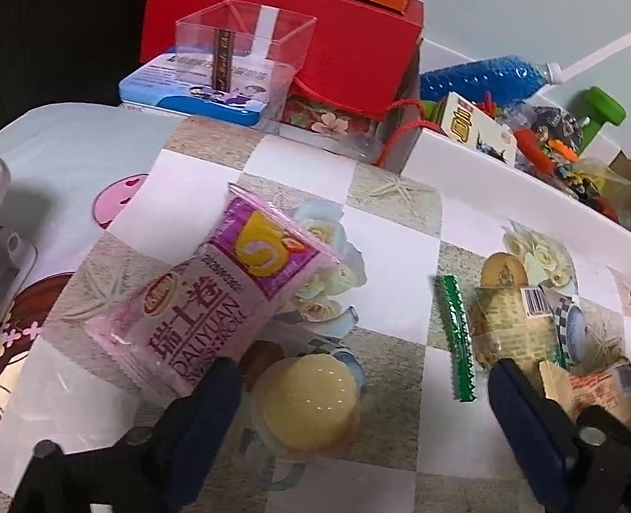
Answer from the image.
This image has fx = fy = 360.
* **Euclidean the round jelly cup at 305,406–the crinkly pink plastic snack bag at 211,303:** 4.9 cm
* **viewer distance to the spot at 379,41:** 29.8 cm
* **the spot at 165,62 distance from lens:** 29.3 cm
* **the spot at 548,458 / the spot at 442,13 distance:** 54.4 cm
